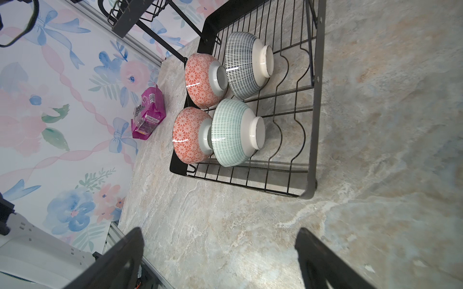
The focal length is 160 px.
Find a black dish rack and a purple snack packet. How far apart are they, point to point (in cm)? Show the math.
Black dish rack: pixel (287, 23), depth: about 35.2 cm
Purple snack packet: pixel (150, 111), depth: about 57.8 cm
Offset across the image: about 41.9 cm
Depth offset = 57.8 - 35.2 = 22.6 cm
Total distance = sqrt(offset across the image^2 + depth offset^2) = sqrt(41.9^2 + 22.6^2) = 47.6 cm
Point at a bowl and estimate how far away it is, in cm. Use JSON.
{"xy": [237, 128], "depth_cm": 24.5}
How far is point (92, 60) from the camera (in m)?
0.635
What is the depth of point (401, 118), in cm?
20.5
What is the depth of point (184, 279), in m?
0.355
